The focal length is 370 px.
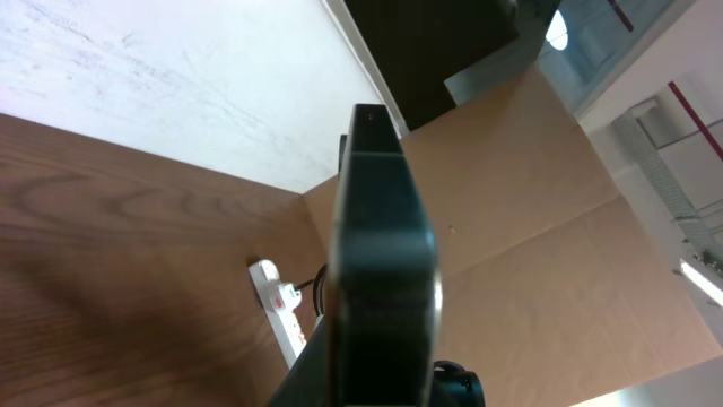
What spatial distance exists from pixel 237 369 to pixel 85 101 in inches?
16.01

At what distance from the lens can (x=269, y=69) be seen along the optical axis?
533 mm

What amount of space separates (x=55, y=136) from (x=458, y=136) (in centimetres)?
85.7

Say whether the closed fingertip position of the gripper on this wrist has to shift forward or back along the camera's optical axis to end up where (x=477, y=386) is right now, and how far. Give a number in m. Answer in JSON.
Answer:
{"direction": "forward", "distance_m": 0.203}

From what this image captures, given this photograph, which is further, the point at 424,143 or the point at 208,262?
the point at 424,143

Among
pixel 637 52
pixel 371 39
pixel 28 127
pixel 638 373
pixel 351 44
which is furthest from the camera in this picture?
pixel 637 52

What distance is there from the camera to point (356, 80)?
0.676 m

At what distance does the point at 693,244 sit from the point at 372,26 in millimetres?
3434

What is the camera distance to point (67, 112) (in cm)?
43.4

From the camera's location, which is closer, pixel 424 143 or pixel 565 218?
pixel 565 218

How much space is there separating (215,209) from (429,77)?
0.634 meters

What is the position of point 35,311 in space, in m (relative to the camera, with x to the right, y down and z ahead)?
(-0.303, 0.099, 0.335)

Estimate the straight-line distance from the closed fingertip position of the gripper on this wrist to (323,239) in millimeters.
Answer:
1046

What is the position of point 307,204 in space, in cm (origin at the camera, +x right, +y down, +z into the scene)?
(-18.0, 0.1, 116.4)

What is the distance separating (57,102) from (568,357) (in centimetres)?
110.0

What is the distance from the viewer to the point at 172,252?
0.529 m

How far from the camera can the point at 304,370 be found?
0.066 metres

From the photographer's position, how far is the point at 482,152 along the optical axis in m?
0.986

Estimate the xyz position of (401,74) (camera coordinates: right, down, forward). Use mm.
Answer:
(88, -308, 873)

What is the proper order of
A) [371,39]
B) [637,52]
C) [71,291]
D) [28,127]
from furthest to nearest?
[637,52] → [371,39] → [28,127] → [71,291]

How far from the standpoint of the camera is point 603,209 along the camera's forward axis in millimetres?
890

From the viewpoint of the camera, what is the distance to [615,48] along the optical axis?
2566 millimetres

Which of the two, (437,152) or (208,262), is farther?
(437,152)

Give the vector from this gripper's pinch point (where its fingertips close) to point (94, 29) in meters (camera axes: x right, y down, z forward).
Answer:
(-0.263, -0.203, 0.259)

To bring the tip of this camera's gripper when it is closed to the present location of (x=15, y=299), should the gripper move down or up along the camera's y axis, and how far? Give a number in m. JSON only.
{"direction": "down", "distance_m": 0.051}

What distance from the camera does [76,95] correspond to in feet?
1.368

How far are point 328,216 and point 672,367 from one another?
0.934 meters
